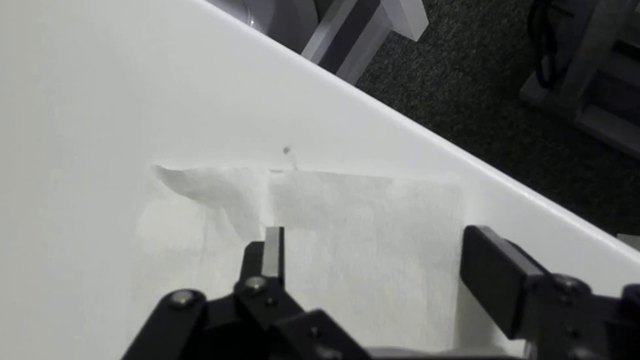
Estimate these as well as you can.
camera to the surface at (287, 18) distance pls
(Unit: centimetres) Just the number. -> 41.6
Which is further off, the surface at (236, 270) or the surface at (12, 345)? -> surface at (12, 345)
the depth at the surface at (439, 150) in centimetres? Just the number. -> 17.8
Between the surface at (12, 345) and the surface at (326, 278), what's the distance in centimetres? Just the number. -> 20.5
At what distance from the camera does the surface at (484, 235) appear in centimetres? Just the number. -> 15.4
